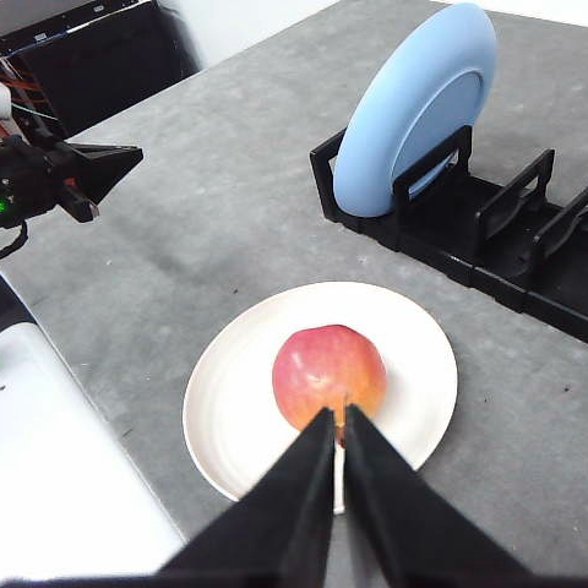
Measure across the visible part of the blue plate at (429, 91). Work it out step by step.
Physical size ≈ 18.2 cm
Edges: (334, 191), (492, 25)
Apparent size = √((492 − 334)² + (191 − 25)²) = 229 px
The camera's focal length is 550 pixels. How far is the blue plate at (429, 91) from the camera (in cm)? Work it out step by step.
Distance = focal length × physical size / apparent size = 550 × 18.2 / 229 = 43.7 cm
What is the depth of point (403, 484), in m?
0.088
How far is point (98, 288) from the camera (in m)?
0.564
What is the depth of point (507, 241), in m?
0.491
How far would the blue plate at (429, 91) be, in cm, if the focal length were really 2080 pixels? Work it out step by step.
Distance = focal length × physical size / apparent size = 2080 × 18.2 / 229 = 165.3 cm
